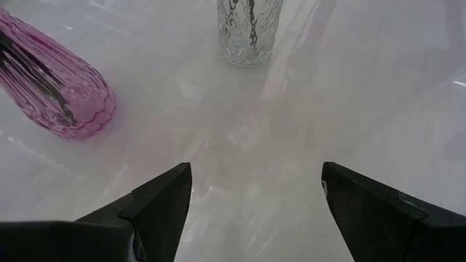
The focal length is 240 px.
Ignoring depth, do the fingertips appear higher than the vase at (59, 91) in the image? no
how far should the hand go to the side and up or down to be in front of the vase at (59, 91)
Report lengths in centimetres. left by 15.6 cm / up by 2.2 cm
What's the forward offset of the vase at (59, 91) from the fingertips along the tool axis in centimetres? approximately 9.7 cm
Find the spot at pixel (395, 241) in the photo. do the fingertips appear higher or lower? higher
